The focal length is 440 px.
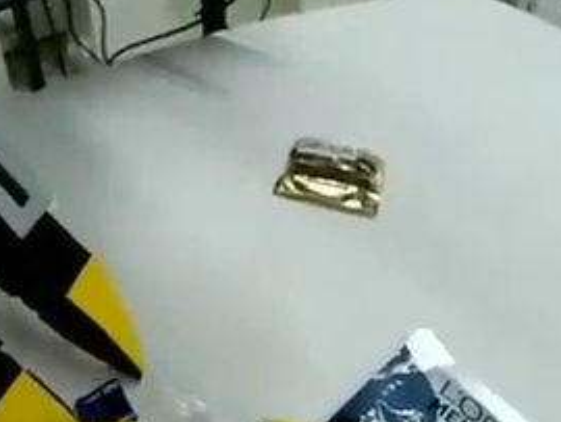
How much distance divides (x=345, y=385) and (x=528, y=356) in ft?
0.326

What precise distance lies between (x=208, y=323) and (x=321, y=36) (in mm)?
409

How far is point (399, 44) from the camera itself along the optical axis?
499mm

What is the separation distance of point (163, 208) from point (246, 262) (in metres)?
0.063

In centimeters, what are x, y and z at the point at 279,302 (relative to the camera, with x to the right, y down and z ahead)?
(0.0, 4.2, 20.3)

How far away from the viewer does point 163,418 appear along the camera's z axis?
15.4cm

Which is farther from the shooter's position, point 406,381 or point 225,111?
point 225,111

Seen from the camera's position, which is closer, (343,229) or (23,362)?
(23,362)

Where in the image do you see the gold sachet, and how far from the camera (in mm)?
[331, 175], 279 mm

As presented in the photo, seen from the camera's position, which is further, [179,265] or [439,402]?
[179,265]

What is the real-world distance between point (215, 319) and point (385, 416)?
0.087 m

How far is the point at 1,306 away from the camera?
0.600 ft

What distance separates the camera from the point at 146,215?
242mm

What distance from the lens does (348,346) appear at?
0.188m

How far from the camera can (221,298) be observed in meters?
0.203

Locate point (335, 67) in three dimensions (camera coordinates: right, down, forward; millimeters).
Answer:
(58, -142, 423)

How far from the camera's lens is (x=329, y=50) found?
457 mm

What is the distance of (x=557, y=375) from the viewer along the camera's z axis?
17.9 centimetres

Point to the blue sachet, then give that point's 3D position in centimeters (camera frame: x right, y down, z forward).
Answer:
[102,402], at (-6.9, 7.7, 15.4)
